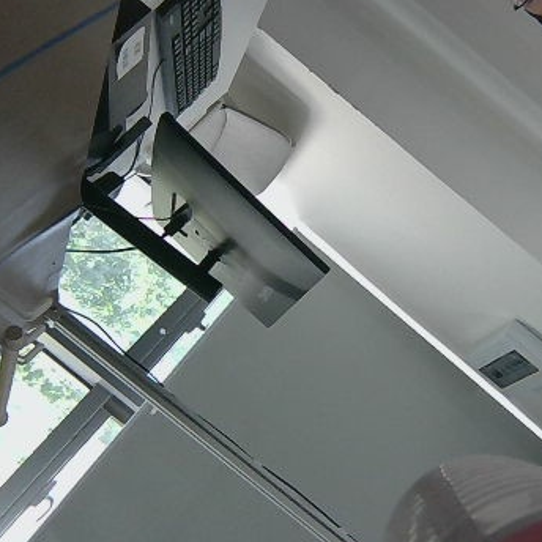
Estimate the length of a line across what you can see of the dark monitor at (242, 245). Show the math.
True span ≈ 31.2 cm
Opposite edges: (152, 159), (298, 298)
Span in the image = √((298 − 152)² + (298 − 159)²) = 202 px
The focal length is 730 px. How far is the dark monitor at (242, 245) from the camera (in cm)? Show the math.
Distance = focal length × true span ÷ span in the image = 730 × 31.2 ÷ 202 = 112.8 cm
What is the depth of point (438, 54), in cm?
244.8
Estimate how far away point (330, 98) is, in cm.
239.8
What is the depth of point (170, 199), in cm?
122.0
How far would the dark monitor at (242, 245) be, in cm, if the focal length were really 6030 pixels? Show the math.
Distance = focal length × true span ÷ span in the image = 6030 × 31.2 ÷ 202 = 931.4 cm
